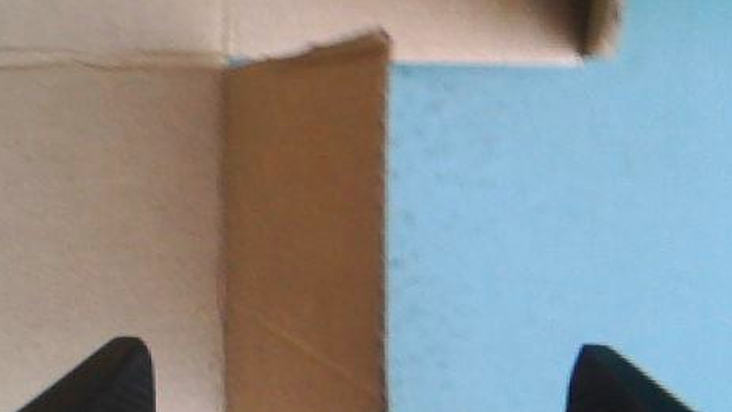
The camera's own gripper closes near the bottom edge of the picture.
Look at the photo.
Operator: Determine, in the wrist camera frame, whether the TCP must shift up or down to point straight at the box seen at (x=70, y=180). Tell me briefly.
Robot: Shift up.
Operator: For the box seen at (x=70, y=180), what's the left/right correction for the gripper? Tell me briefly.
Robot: About 2.6 inches to the left.
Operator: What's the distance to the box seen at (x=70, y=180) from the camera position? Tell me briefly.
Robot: Roughly 7.1 inches.
